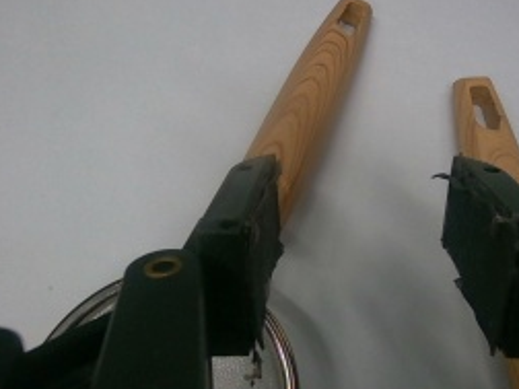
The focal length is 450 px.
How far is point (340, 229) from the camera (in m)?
0.16
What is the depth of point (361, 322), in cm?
14.8
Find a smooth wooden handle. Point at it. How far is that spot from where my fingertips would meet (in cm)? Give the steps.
Where the fingertips would meet: pixel (353, 198), depth ≈ 11.2 cm
Smooth wooden handle: pixel (291, 136), depth ≈ 15.2 cm
Ahead = object depth - fingertip depth = 15.2 - 11.2 = 4.0 cm
Right of the fingertips ≈ -1.8 cm
Down from the fingertips ≈ -1.8 cm
Straight-line distance = sqrt(ahead^2 + right^2 + down^2) = sqrt(4.0^2 + (-1.8)^2 + (-1.8)^2) = 4.7 cm
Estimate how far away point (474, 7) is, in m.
0.21
